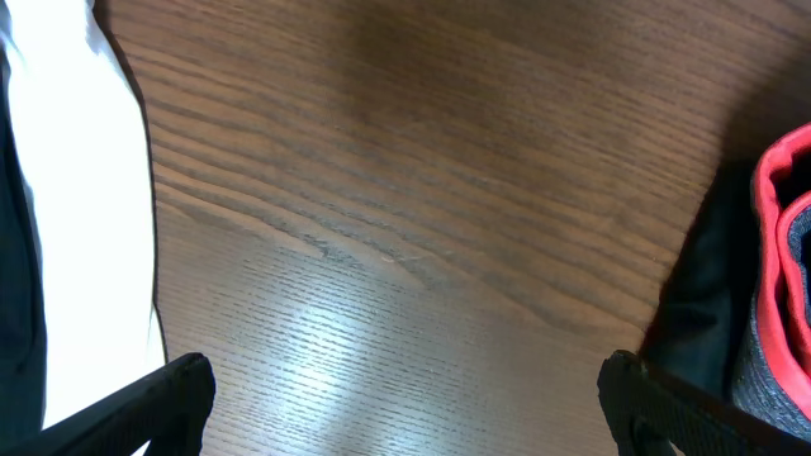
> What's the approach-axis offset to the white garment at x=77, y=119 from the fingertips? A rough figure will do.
0.14 m along the approach axis.
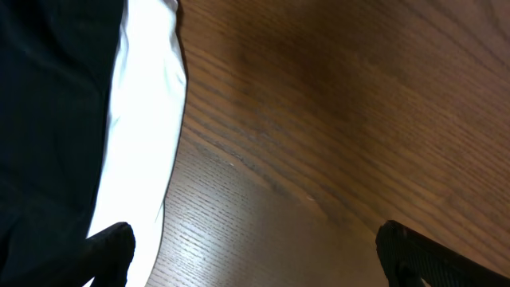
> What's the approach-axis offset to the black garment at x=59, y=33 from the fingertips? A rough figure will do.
0.15 m along the approach axis.
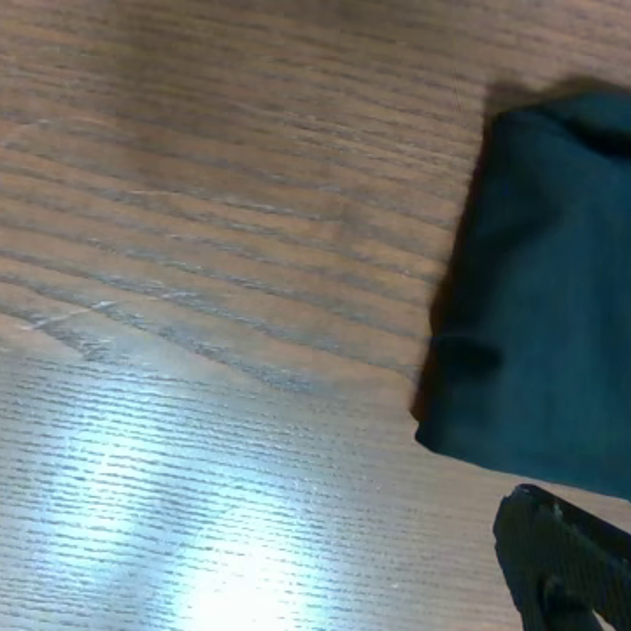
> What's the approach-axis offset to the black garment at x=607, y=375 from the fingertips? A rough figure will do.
0.13 m along the approach axis.
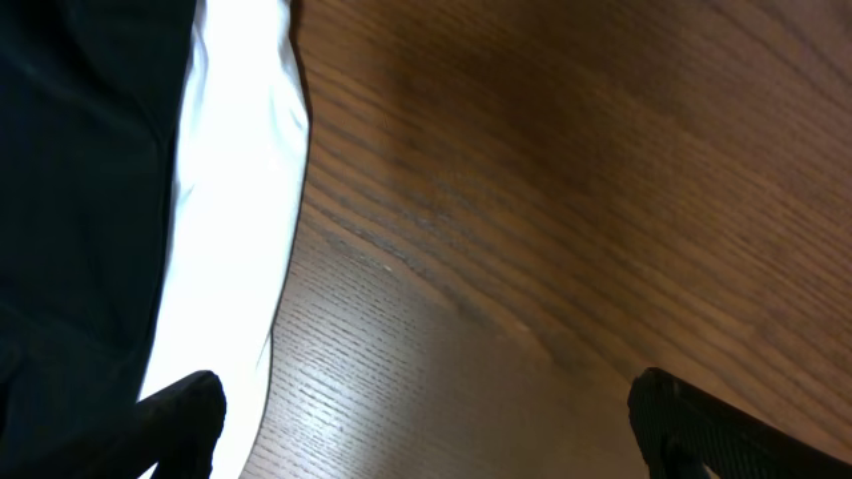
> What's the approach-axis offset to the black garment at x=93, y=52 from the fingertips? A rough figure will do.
0.14 m along the approach axis.
